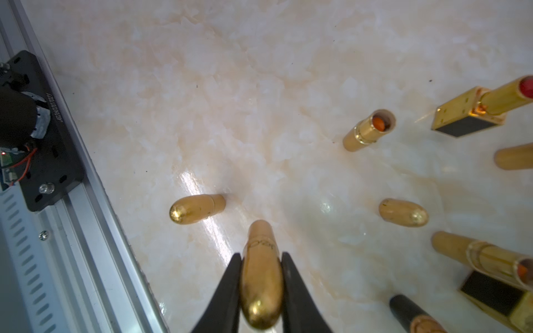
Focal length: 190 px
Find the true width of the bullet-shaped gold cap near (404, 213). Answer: Roughly 1.8 centimetres.
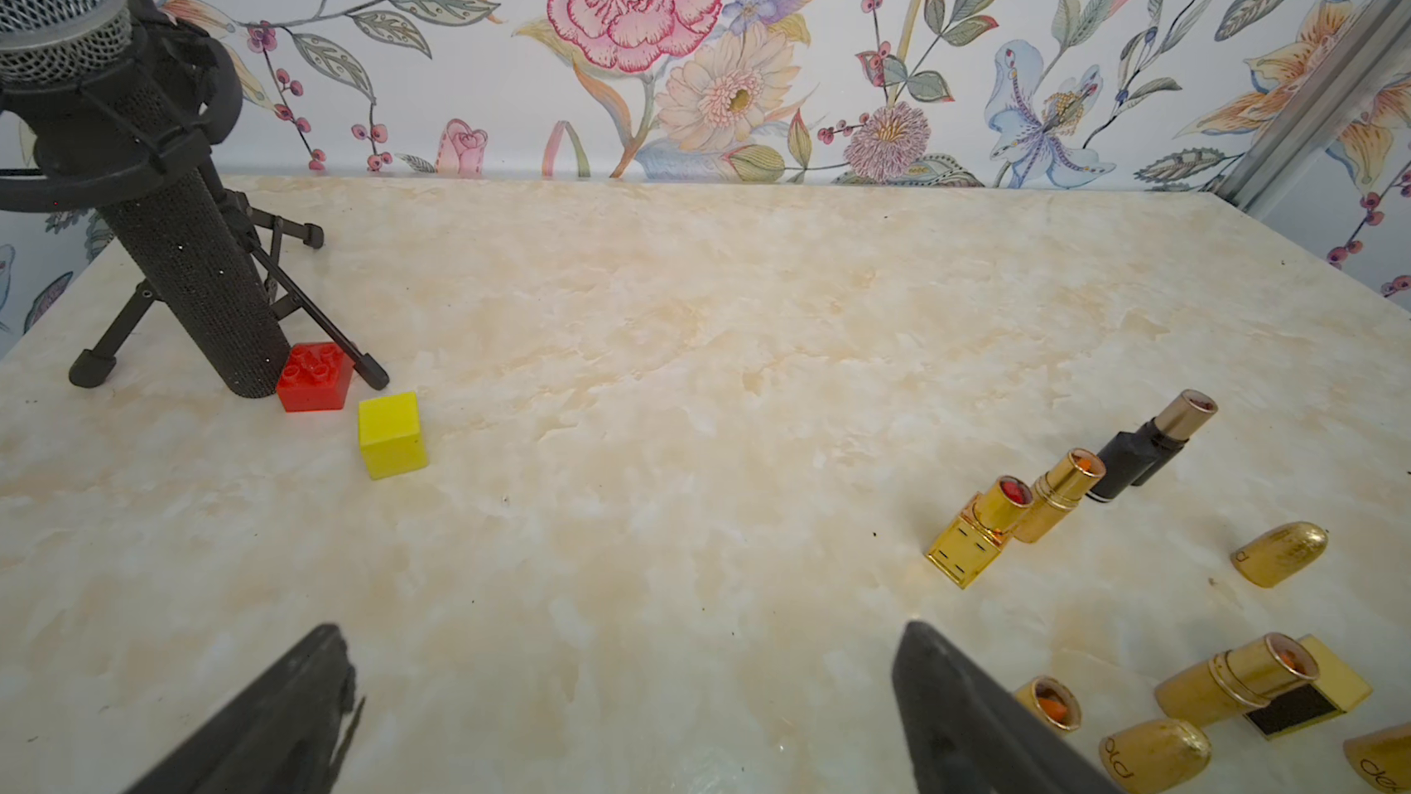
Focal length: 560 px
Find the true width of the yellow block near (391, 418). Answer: Roughly 2.9 centimetres.
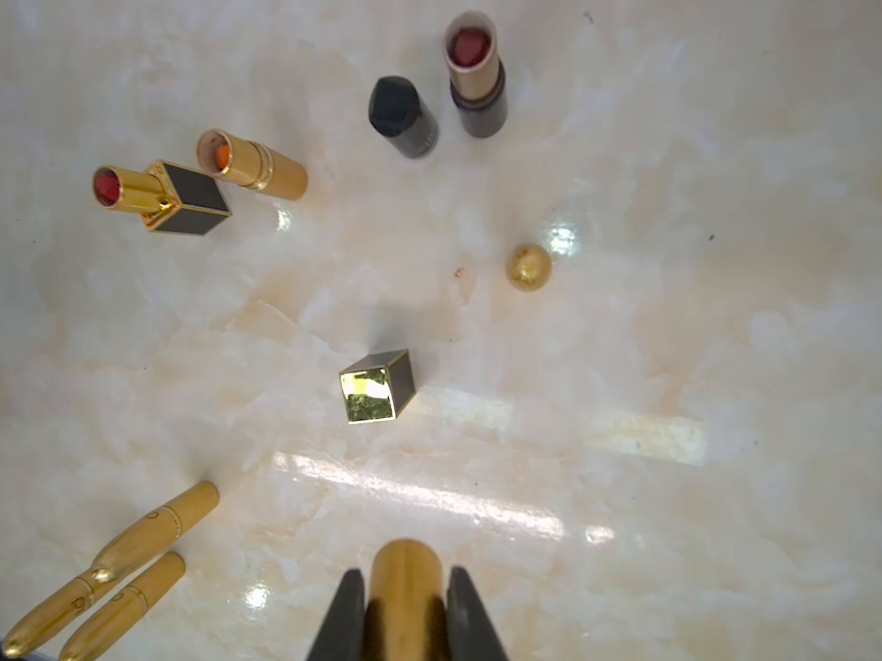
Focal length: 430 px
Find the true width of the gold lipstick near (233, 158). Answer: Roughly 1.8 centimetres.
